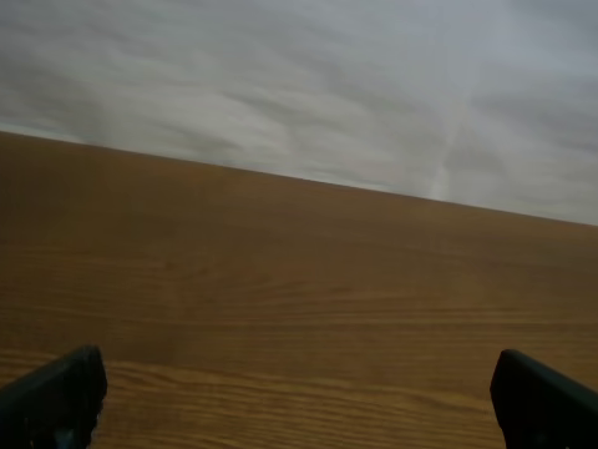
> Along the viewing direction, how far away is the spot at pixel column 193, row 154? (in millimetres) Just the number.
630
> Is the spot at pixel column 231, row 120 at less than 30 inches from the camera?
Yes.
